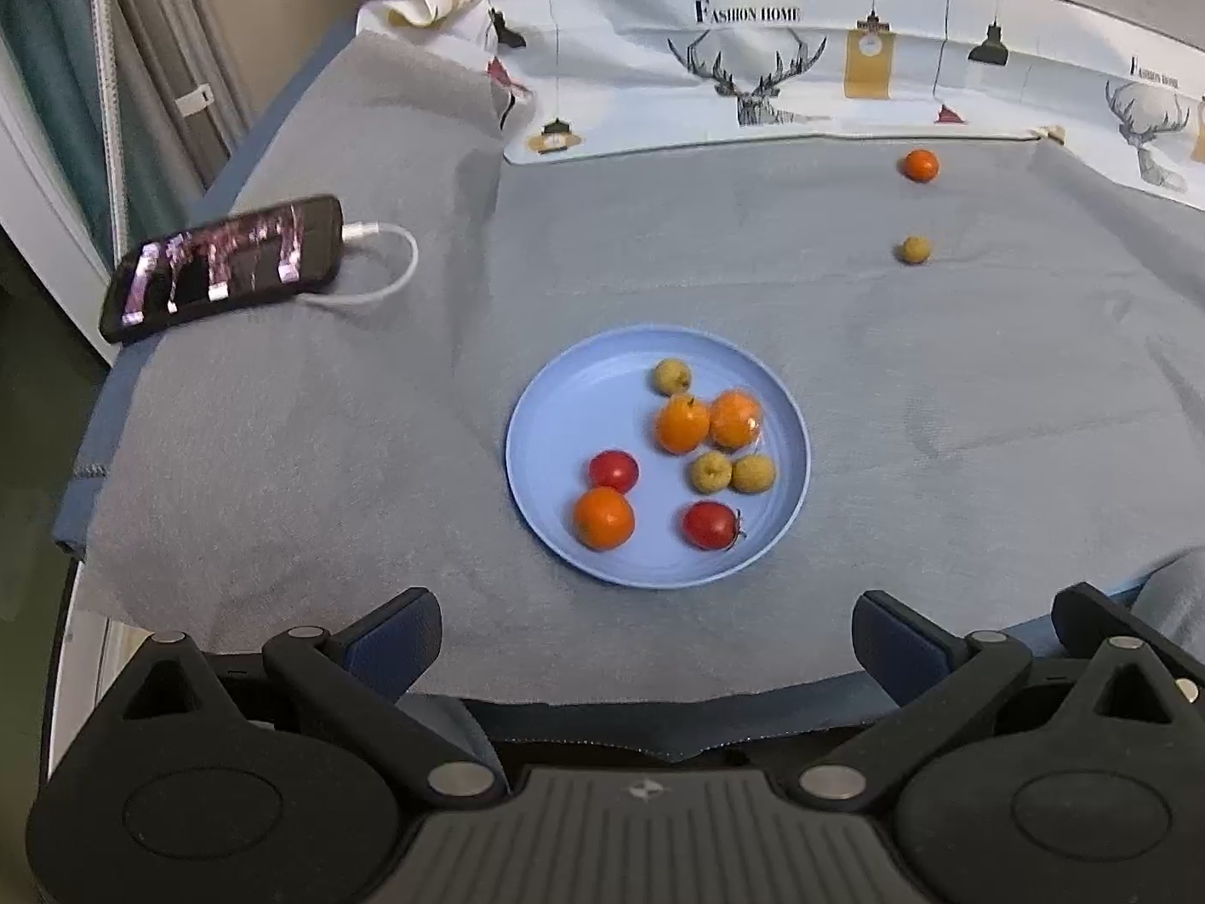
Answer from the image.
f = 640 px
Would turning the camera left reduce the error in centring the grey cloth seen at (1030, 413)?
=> No
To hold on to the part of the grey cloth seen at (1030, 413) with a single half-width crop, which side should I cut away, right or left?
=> Left
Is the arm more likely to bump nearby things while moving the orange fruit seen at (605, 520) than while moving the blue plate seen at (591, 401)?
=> No
